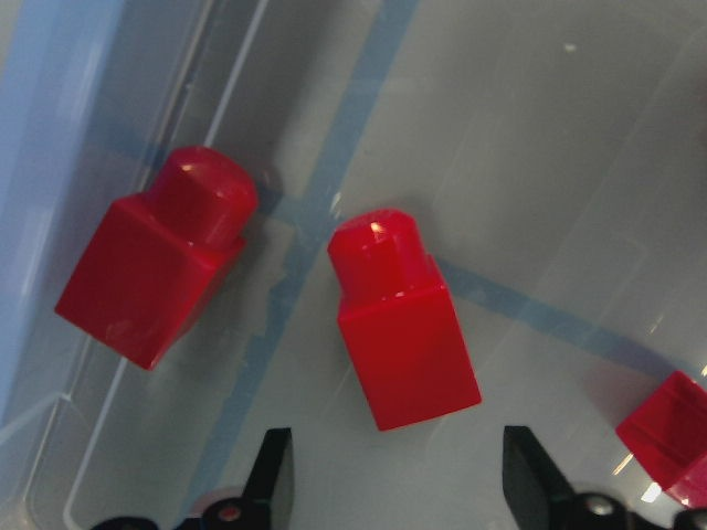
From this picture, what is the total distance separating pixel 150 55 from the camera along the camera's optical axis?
147mm

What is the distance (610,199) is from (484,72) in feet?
0.187

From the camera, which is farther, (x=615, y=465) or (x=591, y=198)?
(x=615, y=465)

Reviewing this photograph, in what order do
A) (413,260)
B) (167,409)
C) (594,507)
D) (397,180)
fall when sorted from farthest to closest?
(167,409) → (397,180) → (413,260) → (594,507)

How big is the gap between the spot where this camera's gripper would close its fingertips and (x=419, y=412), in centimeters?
2.4

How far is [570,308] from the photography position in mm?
174

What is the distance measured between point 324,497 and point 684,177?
6.61 inches

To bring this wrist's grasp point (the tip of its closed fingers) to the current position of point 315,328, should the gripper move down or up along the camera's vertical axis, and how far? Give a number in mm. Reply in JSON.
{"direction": "up", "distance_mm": 36}

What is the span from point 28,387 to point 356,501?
0.404 feet

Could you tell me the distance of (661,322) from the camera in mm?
175

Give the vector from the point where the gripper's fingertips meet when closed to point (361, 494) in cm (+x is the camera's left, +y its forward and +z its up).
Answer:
(1.0, 3.6, -2.9)

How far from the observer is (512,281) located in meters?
0.171

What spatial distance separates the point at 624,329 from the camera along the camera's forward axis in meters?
0.176

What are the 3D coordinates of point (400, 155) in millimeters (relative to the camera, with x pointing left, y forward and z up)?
(-14, 159, 35)

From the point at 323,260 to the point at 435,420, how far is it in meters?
0.073

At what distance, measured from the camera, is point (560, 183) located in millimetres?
161

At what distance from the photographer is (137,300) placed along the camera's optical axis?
134 mm

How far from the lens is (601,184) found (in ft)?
0.529

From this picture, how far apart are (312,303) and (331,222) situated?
2.9 cm

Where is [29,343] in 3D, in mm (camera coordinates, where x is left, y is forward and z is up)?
(104, 162, -24)

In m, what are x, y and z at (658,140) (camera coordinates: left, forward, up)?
(-0.093, 0.157, 0.039)

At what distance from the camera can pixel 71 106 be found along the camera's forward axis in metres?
0.149

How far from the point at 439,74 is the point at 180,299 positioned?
9.8 centimetres

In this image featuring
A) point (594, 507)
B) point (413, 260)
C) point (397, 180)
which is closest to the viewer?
point (594, 507)

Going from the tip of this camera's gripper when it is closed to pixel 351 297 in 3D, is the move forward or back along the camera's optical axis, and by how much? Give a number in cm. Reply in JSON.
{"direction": "back", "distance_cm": 2.1}

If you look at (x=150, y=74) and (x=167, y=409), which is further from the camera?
(x=167, y=409)
